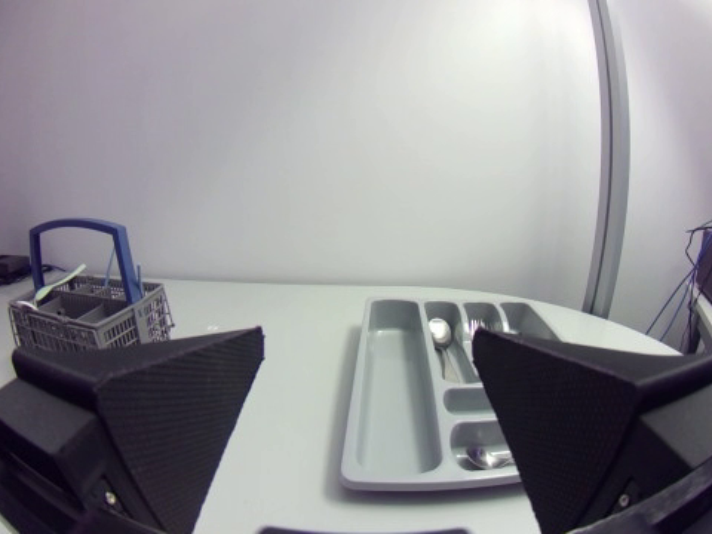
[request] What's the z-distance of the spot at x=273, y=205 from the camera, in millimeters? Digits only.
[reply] 769
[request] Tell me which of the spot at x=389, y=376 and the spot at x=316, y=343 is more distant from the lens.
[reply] spot at x=316, y=343
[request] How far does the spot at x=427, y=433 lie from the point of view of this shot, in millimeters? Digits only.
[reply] 310
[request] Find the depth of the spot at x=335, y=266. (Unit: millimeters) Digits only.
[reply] 811
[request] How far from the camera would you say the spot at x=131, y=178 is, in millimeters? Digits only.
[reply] 739
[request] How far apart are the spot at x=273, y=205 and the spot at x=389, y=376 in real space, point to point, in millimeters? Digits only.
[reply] 505
